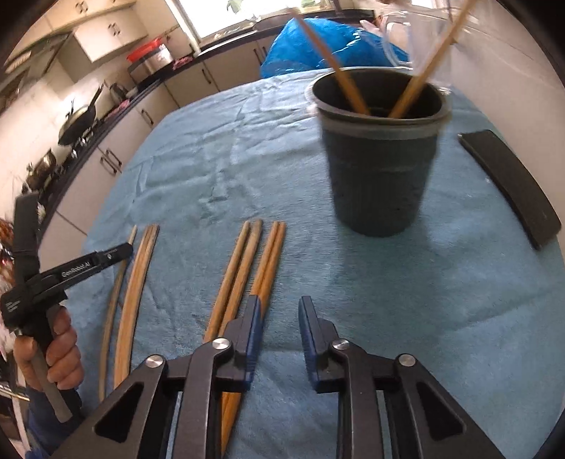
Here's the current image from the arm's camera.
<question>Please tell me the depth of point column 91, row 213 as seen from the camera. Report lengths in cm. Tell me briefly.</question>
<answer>73.6 centimetres, roughly.</answer>
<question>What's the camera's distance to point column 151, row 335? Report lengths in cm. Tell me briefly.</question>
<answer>Around 15.7 centimetres.</answer>
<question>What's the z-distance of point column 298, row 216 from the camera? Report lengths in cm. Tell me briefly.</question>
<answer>Its depth is about 18.5 centimetres.</answer>
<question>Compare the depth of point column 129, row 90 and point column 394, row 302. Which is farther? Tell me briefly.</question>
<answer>My answer is point column 129, row 90.</answer>
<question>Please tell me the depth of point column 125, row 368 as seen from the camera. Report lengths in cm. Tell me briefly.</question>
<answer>Looks like 13.8 centimetres.</answer>
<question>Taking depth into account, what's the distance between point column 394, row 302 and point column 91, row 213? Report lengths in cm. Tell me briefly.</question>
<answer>The distance is about 114.9 centimetres.</answer>
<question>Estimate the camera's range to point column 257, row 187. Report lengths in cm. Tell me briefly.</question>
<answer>21.7 centimetres.</answer>
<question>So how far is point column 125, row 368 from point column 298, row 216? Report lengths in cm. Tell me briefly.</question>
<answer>Looks like 22.3 centimetres.</answer>
